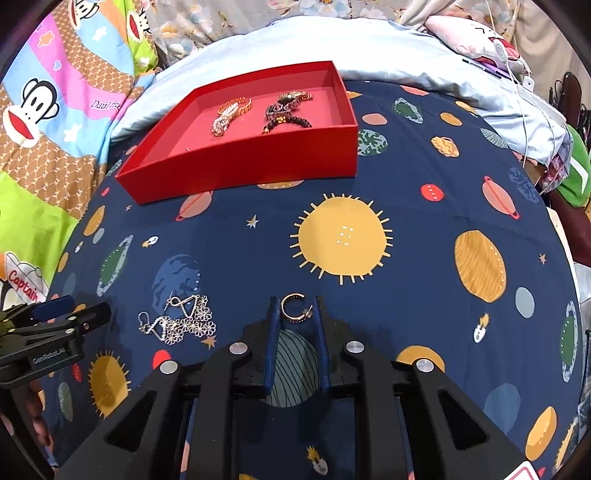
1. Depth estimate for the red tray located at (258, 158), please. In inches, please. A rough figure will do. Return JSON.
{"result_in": 7}
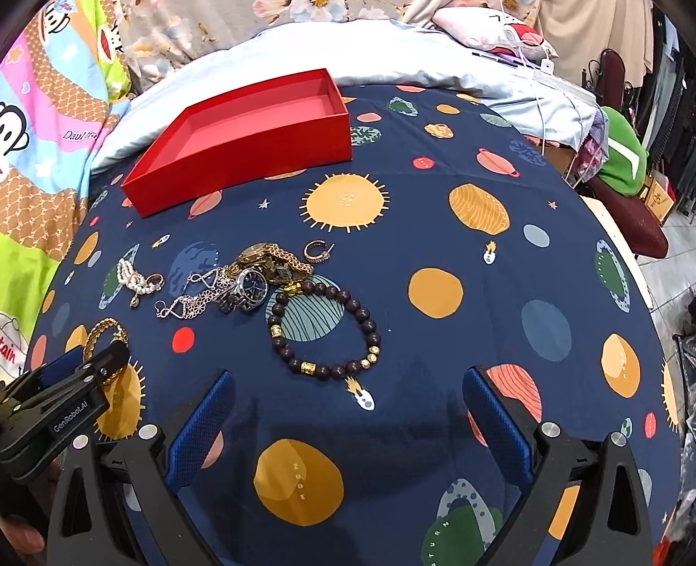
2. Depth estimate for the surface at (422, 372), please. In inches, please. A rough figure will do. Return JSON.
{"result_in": 6}
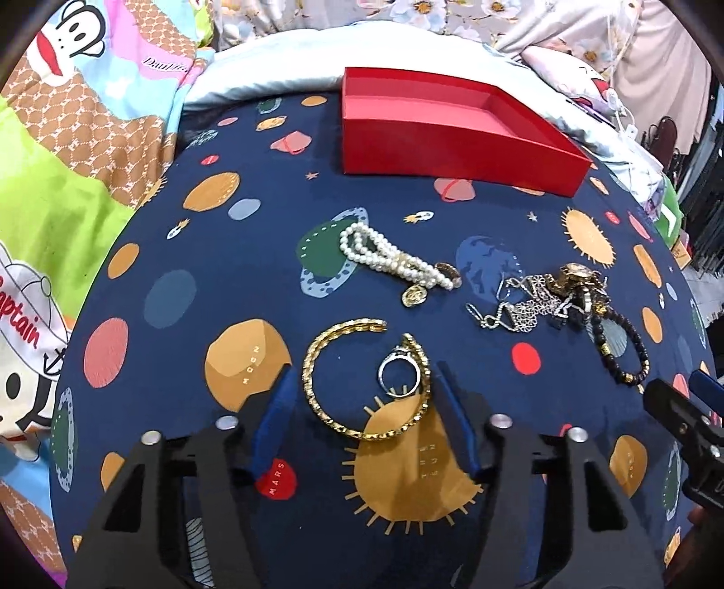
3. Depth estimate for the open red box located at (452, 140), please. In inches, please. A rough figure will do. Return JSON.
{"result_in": 7}
